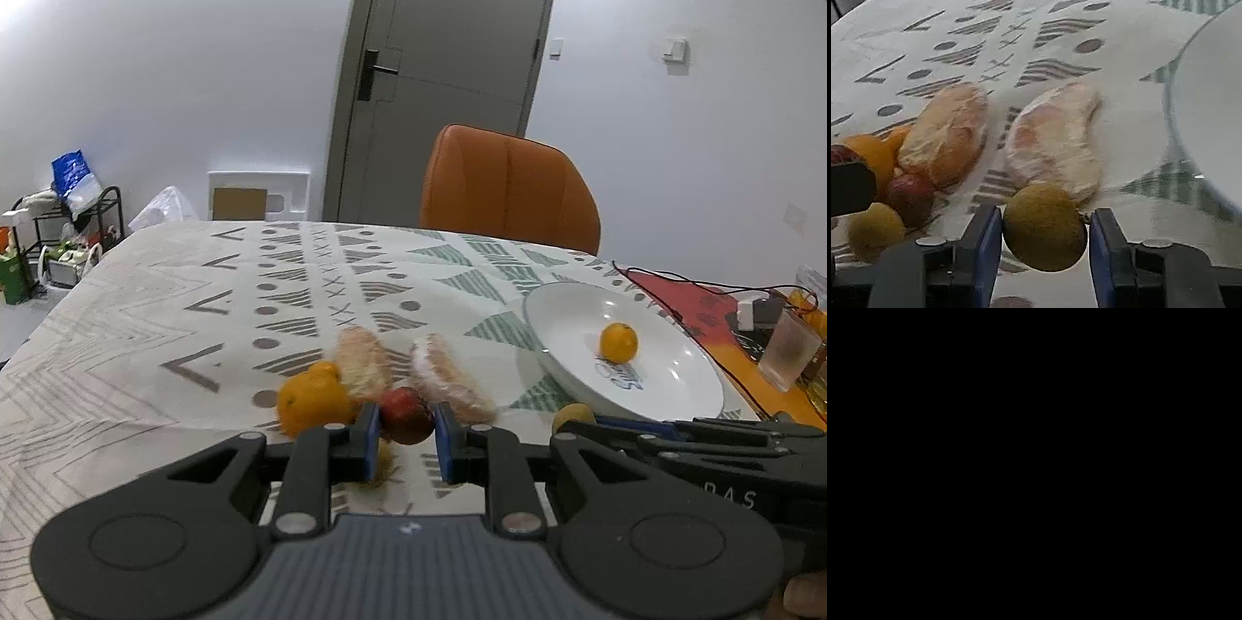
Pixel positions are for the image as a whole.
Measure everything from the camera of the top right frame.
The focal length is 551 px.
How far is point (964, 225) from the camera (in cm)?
24.4
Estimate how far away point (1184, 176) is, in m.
0.221
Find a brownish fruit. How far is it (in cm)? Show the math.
Pixel: (1045, 227)
Endpoints: (1045, 183), (1045, 271)
Size in pixels = 271 - 183 = 88 px
Physical size ~ 2.2 cm
Distance from the camera = focal length * physical size / size in pixels = 551 * 2.2 / 88 = 13.8 cm
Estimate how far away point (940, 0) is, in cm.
52.2
